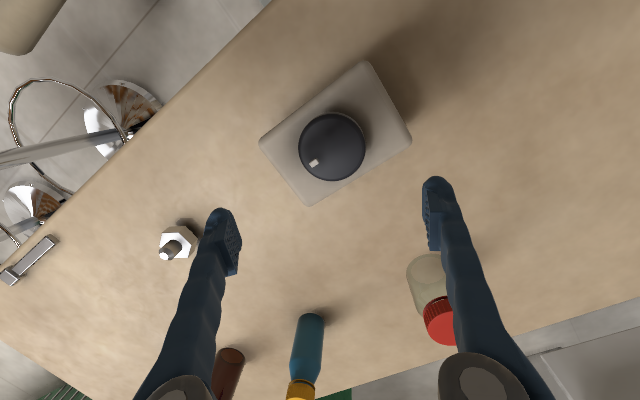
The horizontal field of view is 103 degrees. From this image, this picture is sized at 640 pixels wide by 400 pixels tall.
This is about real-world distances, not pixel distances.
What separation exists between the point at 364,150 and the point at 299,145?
5.7cm

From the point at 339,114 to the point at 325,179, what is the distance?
0.189 feet

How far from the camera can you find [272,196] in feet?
1.18

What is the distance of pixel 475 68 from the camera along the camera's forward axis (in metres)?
0.27

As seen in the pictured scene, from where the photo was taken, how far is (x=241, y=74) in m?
0.30

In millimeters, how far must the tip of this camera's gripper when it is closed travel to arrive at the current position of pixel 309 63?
195

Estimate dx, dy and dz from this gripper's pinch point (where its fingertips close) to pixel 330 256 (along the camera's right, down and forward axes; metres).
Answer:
(0.011, 0.078, 0.216)

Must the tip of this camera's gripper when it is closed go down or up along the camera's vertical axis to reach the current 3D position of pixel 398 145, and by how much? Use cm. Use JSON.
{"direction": "up", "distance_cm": 6.0}

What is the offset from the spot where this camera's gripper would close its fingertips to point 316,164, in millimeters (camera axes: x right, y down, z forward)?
(-8, -40, 47)

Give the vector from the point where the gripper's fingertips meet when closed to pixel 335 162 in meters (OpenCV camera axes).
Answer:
(0.009, -0.042, 0.051)

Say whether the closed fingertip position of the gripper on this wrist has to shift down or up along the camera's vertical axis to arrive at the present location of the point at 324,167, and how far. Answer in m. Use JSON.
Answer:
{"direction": "up", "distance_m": 0.038}

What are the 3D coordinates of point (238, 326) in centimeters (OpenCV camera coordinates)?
(-15.2, 23.5, 47.8)

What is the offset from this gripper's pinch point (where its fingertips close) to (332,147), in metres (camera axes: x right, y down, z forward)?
(0.006, -0.054, 0.046)

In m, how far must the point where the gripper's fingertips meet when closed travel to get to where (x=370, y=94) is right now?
0.12

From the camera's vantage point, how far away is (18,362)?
7.135 feet

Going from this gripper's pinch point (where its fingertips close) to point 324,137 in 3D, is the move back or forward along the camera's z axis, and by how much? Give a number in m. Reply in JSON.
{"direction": "forward", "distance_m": 0.043}

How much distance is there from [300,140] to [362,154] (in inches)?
2.17

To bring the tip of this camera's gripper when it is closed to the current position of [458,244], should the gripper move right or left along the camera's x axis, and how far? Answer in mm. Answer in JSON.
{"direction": "right", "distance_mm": 54}

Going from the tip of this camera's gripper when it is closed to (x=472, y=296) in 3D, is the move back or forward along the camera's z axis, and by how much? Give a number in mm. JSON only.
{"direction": "back", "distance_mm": 94}

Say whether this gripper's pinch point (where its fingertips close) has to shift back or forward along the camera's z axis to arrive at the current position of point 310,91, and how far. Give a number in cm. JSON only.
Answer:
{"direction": "forward", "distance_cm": 12.2}
